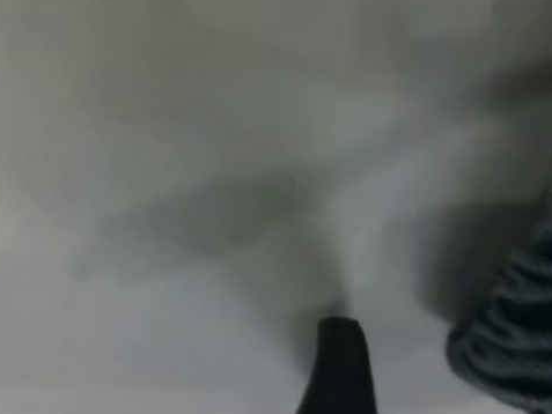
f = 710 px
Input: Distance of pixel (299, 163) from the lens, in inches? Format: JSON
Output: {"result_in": 4.3}
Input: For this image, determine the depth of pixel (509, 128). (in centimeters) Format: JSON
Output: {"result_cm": 11.0}
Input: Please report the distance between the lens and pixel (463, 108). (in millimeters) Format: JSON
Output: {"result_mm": 108}
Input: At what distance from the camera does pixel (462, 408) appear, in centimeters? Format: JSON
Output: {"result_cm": 13.2}
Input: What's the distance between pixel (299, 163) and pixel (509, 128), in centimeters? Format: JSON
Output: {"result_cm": 3.3}
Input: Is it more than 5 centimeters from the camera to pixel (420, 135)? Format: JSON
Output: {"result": true}
